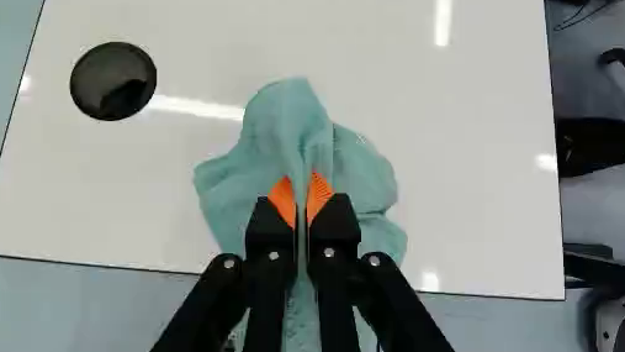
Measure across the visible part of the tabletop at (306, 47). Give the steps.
Actual span: about 60.1 cm
Endpoints: (37, 28), (547, 65)
Span in pixels = sqrt((547 - 37)^2 + (65 - 28)^2) = 511 px
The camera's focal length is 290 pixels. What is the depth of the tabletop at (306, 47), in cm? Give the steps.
Distance from the camera = focal length * actual span / span in pixels = 290 * 60.1 / 511 = 34.1 cm
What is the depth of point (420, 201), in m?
0.318
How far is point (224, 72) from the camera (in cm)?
32.8
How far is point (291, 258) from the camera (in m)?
0.128
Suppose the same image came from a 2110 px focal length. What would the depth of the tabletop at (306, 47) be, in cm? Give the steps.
Distance from the camera = focal length * actual span / span in pixels = 2110 * 60.1 / 511 = 248.2 cm
